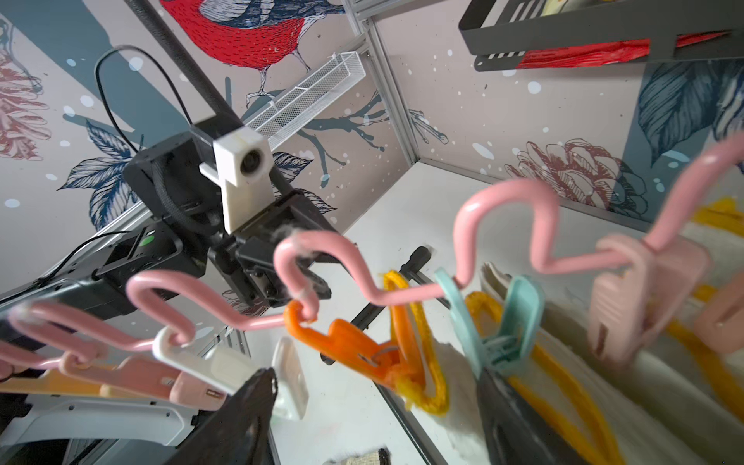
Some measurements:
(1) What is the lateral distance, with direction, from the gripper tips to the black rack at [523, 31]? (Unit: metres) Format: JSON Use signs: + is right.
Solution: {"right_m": 0.16}
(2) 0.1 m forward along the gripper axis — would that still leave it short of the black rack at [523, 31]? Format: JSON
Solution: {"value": true}
